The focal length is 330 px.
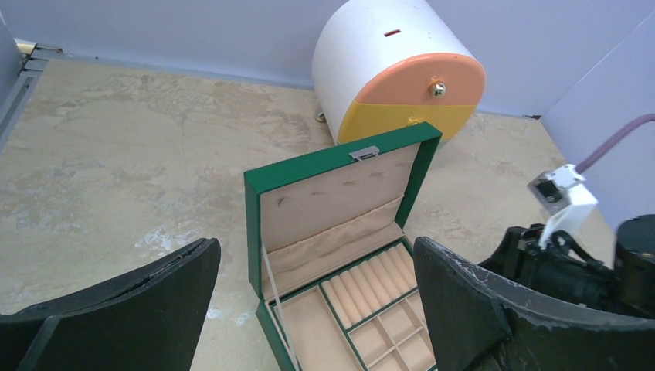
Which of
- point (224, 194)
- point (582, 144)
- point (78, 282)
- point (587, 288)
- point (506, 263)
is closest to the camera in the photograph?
point (587, 288)

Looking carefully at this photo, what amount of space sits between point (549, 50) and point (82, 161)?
0.931m

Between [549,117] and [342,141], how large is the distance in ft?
2.332

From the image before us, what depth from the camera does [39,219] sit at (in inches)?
16.39

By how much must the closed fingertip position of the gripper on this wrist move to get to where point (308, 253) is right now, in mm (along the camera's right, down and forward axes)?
(-21, 54, 254)

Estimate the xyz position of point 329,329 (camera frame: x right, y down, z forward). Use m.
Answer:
(-0.004, 0.169, 0.398)

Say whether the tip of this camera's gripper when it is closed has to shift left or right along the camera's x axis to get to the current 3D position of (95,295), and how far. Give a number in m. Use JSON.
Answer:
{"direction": "left", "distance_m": 0.050}

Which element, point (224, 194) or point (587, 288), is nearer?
point (587, 288)

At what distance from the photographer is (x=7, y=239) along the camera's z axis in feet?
1.296

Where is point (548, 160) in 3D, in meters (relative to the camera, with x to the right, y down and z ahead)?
(0.522, -0.069, 0.796)

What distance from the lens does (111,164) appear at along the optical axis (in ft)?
1.591

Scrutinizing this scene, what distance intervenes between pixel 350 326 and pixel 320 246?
0.101 m

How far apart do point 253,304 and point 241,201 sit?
6.23 inches

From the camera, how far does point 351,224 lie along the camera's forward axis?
1.367 ft

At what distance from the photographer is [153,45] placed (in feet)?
1.995

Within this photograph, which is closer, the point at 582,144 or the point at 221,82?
the point at 221,82

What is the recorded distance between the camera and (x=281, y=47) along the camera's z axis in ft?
2.120

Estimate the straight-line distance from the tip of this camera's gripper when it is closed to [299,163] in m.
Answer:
0.158

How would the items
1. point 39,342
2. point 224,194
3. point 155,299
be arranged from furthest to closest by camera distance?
point 224,194 > point 155,299 > point 39,342

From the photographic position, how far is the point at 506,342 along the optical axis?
7.2 centimetres

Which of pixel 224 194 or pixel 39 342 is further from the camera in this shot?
pixel 224 194

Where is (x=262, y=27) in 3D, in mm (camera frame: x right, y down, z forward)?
(-129, -297, 607)

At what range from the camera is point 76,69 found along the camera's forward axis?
56.6 cm

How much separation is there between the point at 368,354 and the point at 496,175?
0.499 meters

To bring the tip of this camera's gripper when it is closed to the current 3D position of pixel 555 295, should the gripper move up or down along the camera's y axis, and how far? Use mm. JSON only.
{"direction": "down", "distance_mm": 72}

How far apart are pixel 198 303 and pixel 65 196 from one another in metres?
0.444

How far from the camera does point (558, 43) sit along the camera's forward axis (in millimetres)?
727
